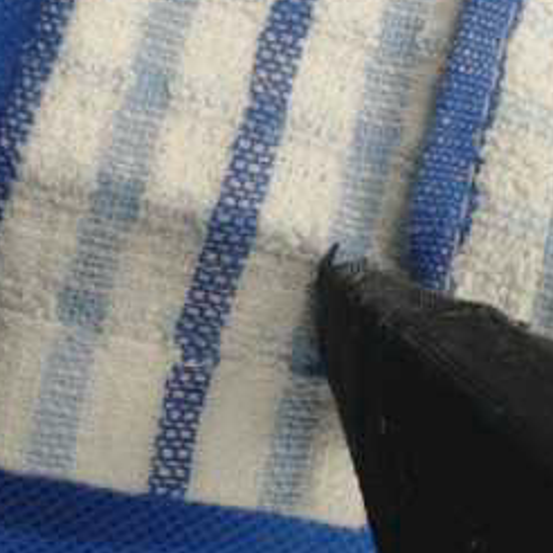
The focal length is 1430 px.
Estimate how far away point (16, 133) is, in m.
0.159
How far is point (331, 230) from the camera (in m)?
0.167
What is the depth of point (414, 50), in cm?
16.9
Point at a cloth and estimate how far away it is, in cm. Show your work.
Position in the image: (225, 86)
Edges: (37, 33), (424, 127)
Size in the image = √((424 - 37)² + (127 - 33)²) = 398 px
True size ≈ 4.7 cm
Distance = focal length × true size / size in the image = 1430 × 4.7 / 398 = 16.9 cm
